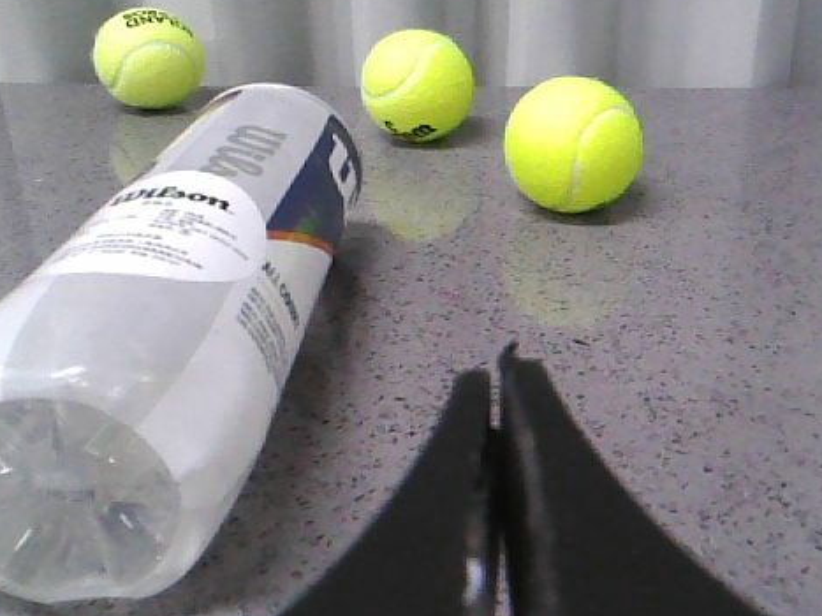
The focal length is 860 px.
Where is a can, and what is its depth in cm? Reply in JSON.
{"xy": [155, 335], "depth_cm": 20.2}
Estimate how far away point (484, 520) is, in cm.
8.0
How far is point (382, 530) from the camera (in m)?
0.076
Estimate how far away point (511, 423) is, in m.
0.095
